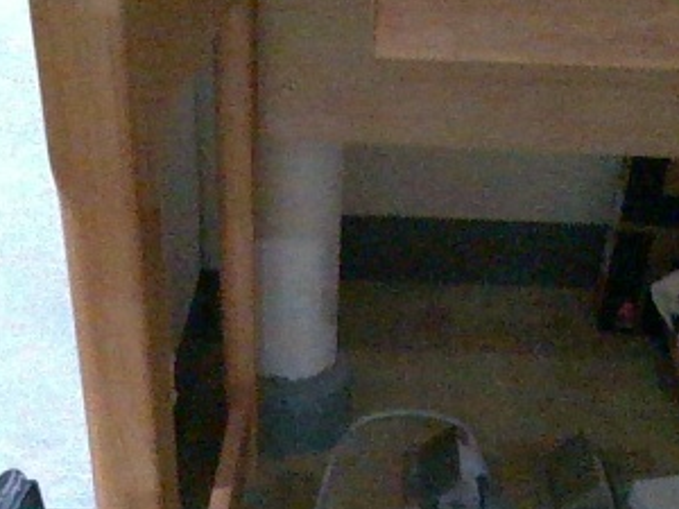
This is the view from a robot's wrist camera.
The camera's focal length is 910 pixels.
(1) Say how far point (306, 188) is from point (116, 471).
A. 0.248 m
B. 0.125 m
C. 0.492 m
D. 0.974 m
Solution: C.
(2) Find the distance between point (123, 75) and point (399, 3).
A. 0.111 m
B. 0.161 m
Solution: A.
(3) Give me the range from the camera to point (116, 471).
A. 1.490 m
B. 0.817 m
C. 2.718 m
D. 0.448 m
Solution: D.
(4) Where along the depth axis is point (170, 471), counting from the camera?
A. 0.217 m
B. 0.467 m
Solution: B.
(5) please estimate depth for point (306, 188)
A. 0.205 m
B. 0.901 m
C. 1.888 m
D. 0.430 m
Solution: B.
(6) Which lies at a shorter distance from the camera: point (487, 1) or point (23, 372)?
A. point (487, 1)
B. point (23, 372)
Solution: A.
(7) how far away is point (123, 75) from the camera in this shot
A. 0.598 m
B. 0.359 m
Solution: B.
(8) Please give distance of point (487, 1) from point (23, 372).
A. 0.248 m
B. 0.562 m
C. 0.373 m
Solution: B.
